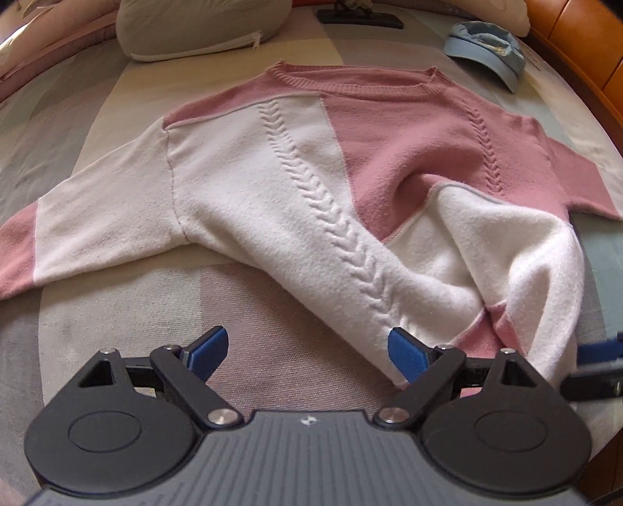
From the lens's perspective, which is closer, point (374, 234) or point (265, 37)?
point (374, 234)

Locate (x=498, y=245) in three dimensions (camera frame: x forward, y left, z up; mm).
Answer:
(176, -135, 12)

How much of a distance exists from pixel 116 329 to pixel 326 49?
1.405ft

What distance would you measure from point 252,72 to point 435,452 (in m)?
0.395

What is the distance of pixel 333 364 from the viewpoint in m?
0.181

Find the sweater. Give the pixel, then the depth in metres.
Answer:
(312, 175), 0.216 metres

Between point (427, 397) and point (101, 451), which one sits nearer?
point (101, 451)

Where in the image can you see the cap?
(489, 51)

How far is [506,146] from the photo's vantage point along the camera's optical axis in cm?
26.3

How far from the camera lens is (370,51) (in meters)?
0.340

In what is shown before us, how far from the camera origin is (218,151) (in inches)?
9.56

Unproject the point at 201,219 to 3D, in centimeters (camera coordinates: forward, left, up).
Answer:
(20.8, 8.2, 3.3)

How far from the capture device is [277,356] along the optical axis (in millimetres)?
182

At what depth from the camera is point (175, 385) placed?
71 millimetres

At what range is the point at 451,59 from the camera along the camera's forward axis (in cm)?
35.9

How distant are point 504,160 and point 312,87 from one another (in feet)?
0.758

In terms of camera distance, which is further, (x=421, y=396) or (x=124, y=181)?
(x=124, y=181)

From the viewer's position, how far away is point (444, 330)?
169 mm

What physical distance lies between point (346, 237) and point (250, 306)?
3.13 inches
